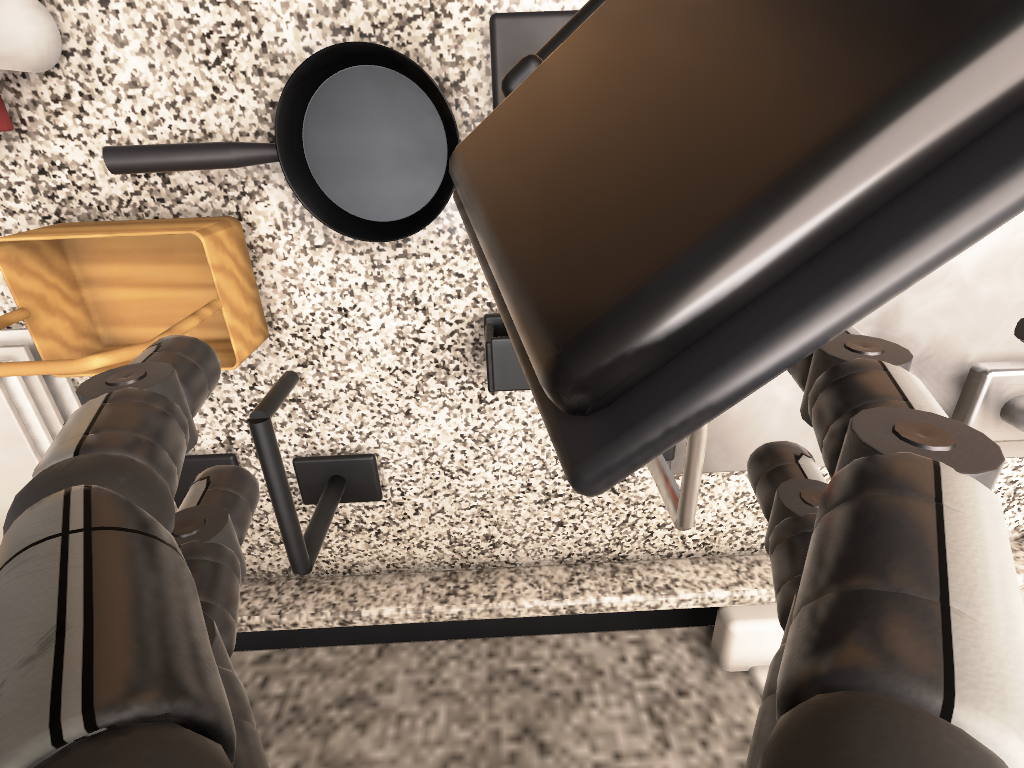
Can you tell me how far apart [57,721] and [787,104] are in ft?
0.376

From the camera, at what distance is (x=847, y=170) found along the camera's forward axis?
7.4cm

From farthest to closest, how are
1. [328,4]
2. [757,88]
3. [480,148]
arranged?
[328,4]
[480,148]
[757,88]

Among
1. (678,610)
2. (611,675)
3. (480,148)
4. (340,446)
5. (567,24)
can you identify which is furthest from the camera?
(678,610)

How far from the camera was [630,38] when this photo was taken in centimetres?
13.4

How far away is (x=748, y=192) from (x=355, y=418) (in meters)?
0.590

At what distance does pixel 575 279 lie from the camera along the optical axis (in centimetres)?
9.6

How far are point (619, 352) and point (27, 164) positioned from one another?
650 mm

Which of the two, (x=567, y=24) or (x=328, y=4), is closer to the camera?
(x=567, y=24)

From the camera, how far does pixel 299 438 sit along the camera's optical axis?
0.633 m

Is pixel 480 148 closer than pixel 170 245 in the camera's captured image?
Yes

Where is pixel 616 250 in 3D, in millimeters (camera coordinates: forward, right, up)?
(93, 18, 23)

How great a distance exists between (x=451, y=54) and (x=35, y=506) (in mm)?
502

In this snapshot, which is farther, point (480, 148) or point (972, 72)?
point (480, 148)

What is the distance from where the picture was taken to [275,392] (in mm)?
476

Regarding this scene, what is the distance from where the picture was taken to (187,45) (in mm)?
455

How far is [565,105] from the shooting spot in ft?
0.452

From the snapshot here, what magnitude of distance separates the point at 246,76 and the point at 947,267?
0.716 meters

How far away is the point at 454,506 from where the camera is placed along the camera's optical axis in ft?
2.252

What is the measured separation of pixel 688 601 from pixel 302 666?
1.865 ft

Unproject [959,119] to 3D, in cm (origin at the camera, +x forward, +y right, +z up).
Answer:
(7.1, 6.0, 3.6)

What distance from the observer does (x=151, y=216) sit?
0.516 metres

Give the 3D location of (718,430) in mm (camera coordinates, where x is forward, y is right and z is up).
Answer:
(642, 250, -56)
